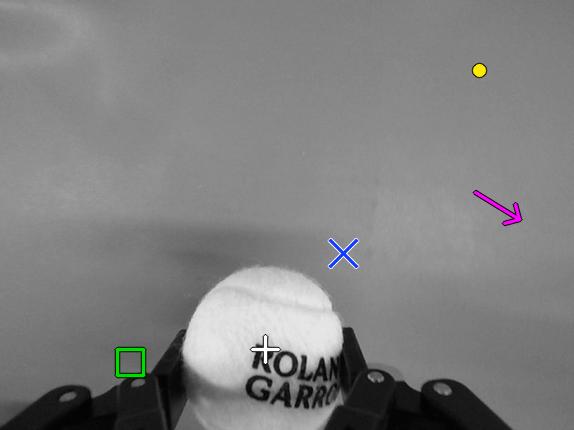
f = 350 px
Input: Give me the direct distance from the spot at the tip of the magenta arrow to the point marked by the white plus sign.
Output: Roughly 294 millimeters.
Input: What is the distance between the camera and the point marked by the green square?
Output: Roughly 335 millimeters.
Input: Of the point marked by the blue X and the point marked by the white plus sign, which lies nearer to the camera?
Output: The point marked by the white plus sign.
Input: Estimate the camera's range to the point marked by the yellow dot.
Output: Roughly 320 millimeters.
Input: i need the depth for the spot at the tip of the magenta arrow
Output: Roughly 313 millimeters.
